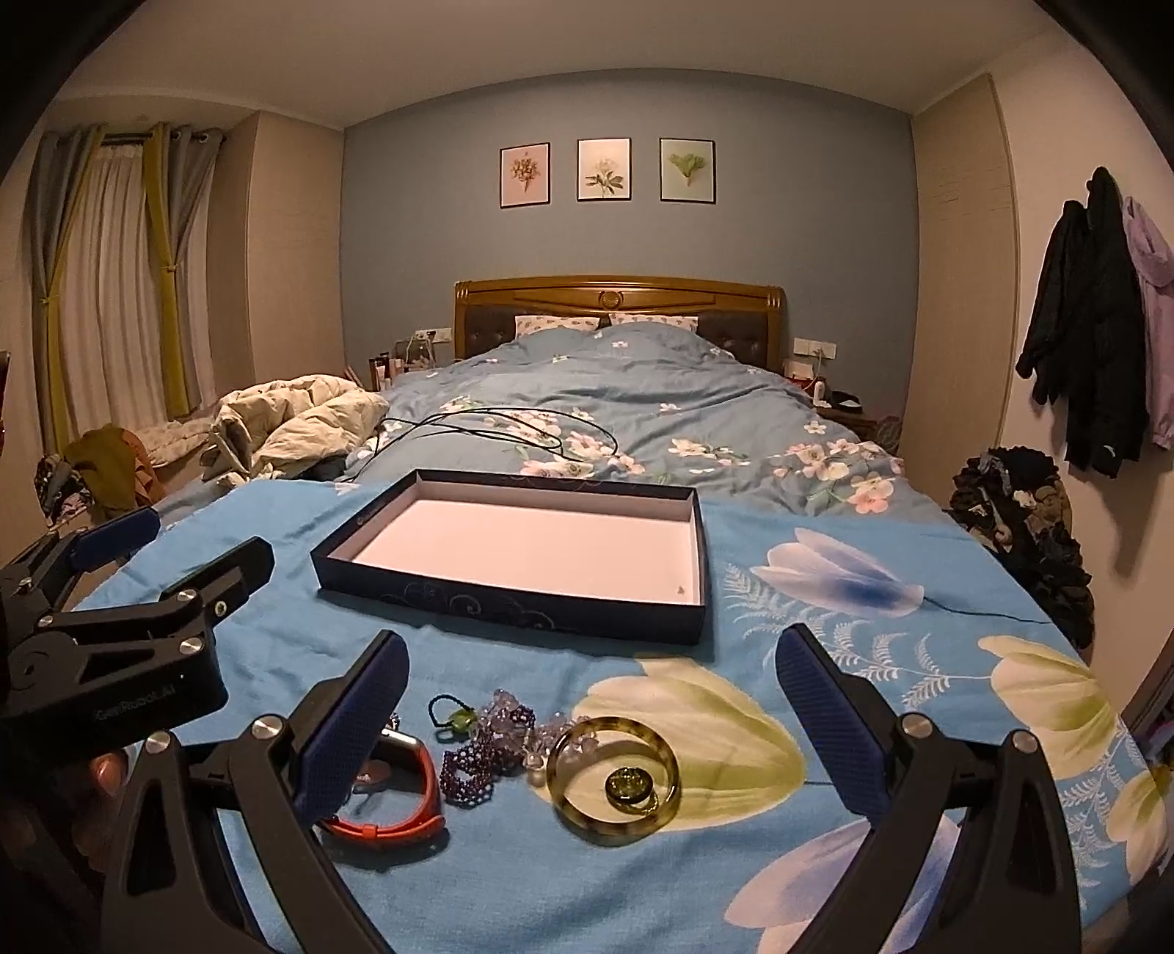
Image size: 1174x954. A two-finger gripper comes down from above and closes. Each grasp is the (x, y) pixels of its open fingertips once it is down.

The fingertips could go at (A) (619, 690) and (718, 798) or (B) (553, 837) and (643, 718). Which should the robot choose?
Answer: B

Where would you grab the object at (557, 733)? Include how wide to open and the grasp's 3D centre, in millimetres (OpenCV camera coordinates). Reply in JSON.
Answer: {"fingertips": [[470, 694], [611, 766]], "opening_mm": 89, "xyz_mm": [-28, 114, 211]}

